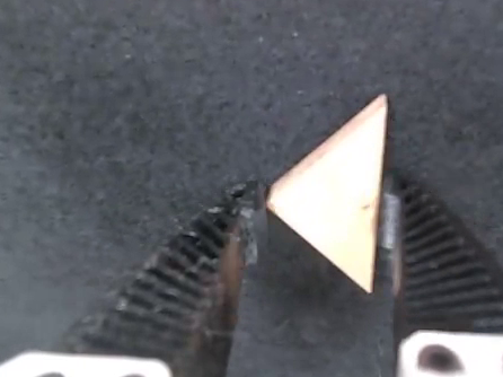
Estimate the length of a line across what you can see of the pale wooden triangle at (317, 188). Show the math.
Real span ≈ 2.4 cm
Opposite edges: (272, 185), (379, 194)
Apparent span = √((379 − 272)² + (194 − 185)²) = 107 px
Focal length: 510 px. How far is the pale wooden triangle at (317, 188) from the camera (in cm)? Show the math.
Distance = focal length × real span / apparent span = 510 × 2.4 / 107 = 11.4 cm
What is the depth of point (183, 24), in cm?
9.9
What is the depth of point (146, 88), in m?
0.106
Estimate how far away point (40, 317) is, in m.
0.140
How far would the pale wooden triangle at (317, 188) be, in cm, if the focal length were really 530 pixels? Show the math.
Distance = focal length × real span / apparent span = 530 × 2.4 / 107 = 11.9 cm
